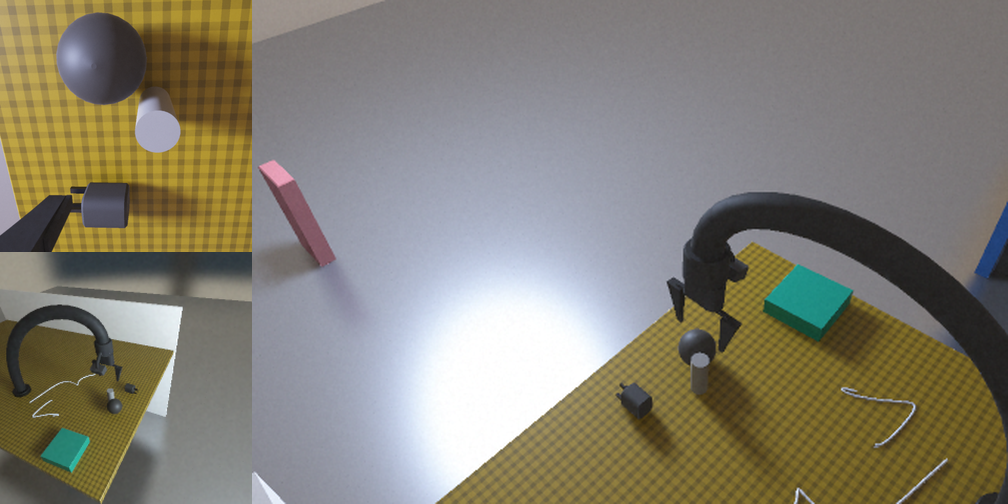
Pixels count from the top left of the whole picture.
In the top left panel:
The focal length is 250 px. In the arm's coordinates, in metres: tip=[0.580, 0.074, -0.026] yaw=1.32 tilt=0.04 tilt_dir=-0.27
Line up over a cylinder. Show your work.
Cylinder: at (156, 121)
Going straight down, the gripper lands at: (159, 137)
Gap right in the image ~ -0.003 m
Gap up in the image ~ 0.013 m
Image right, in the arm's axes = (cos(yaw), sin(yaw)) = (cos(1.32), sin(1.32)) = (0.248, 0.969)
Image up, in the arm's axes = (-sin(yaw), cos(yaw)) = (-0.969, 0.248)
Move = gap right * image right + gap up * image up = -0.003 * (0.248, 0.969) + 0.013 * (-0.969, 0.248) = (-0.013, 0.000) m
Goal = tip + move = (0.580, 0.074) + (-0.013, 0.000) = (0.567, 0.074) m
Length of the move = sqrt((-0.013)**2 + 0.000**2) = 0.013 m
Lined up before the move (within 0.02 m)? 0.013 < 0.02, so yes
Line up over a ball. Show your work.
Ball: at (101, 58)
Going straight down, the gripper lands at: (159, 137)
Gap right in the image ~ -0.041 m
Gap up in the image ~ 0.052 m
Image right, in the arm's axes = (cos(yaw), sin(yaw)) = (cos(1.32), sin(1.32)) = (0.248, 0.969)
Image up, in the arm's axes = (-sin(yaw), cos(yaw)) = (-0.969, 0.248)
Move = gap right * image right + gap up * image up = -0.041 * (0.248, 0.969) + 0.052 * (-0.969, 0.248) = (-0.061, -0.027) m
Goal = tip + move = (0.580, 0.074) + (-0.061, -0.027) = (0.519, 0.047) m
Length of the move = sqrt((-0.061)**2 + (-0.027)**2) = 0.067 m
Lined up before the move (within 0.02 m)? 0.067 >= 0.02, so no
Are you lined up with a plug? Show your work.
Plug: at (103, 204)
Going straight down, the gripper lands at: (159, 137)
Gap right in the image ~ -0.050 m
Gap up in the image ~ -0.091 m
Image right, in the arm's axes = (cos(yaw), sin(yaw)) = (cos(1.32), sin(1.32)) = (0.248, 0.969)
Image up, in the arm's axes = (-sin(yaw), cos(yaw)) = (-0.969, 0.248)
Move = gap right * image right + gap up * image up = -0.050 * (0.248, 0.969) + (-0.091) * (-0.969, 0.248) = (0.076, -0.071) m
Goal = tip + move = (0.580, 0.074) + (0.076, -0.071) = (0.656, 0.003) m
Length of the move = sqrt(0.076**2 + (-0.071)**2) = 0.104 m
Lined up (within 0.02 m)? 0.104 >= 0.02, so no
